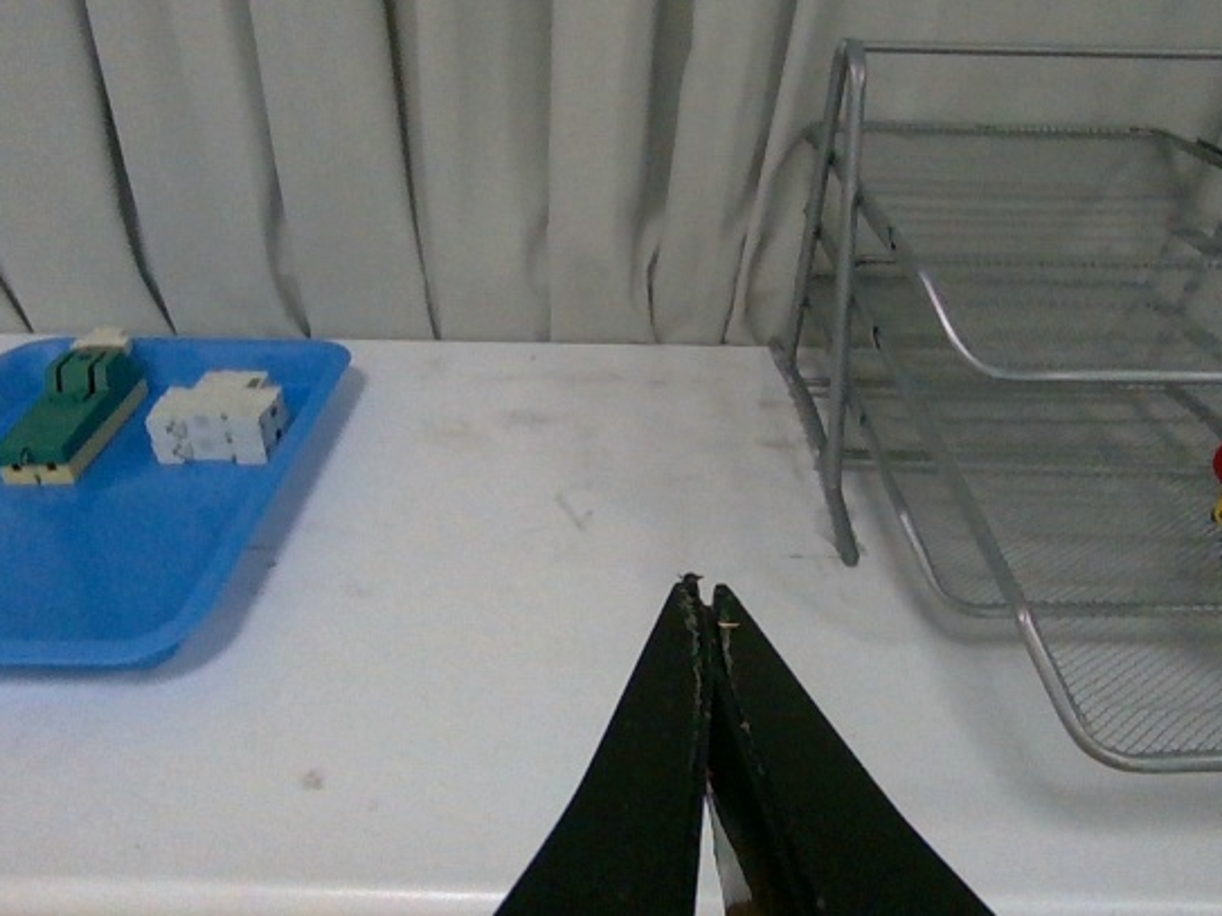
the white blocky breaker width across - 87 millimetres
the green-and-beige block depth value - 590 millimetres
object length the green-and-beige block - 123 millimetres
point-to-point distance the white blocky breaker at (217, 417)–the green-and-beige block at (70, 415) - 106 millimetres
